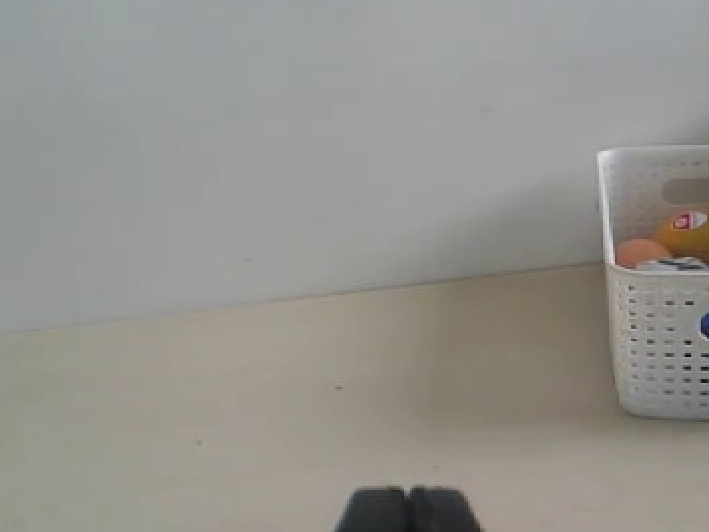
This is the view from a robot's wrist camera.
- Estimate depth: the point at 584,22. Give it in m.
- 0.627 m
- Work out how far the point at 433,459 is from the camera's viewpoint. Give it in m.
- 0.499 m
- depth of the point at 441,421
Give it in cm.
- 53.2 cm
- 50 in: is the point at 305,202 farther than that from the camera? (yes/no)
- no
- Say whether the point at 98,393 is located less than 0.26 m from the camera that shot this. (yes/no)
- no
